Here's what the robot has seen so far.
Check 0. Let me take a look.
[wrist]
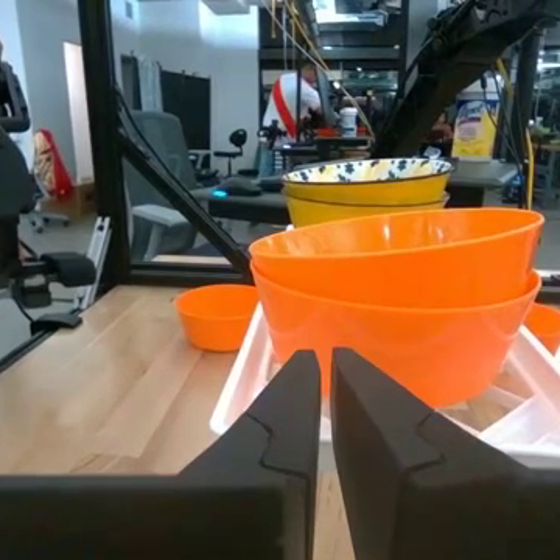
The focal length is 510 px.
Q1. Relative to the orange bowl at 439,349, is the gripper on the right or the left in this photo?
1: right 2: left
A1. 2

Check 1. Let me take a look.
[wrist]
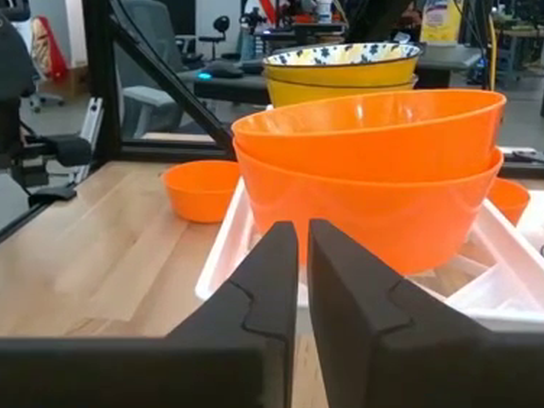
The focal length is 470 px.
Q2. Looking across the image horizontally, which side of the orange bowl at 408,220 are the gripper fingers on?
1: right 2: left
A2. 2

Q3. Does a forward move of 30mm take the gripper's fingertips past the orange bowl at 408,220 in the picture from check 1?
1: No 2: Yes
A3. 1

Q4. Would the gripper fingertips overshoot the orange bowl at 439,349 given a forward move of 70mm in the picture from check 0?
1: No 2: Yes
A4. 2

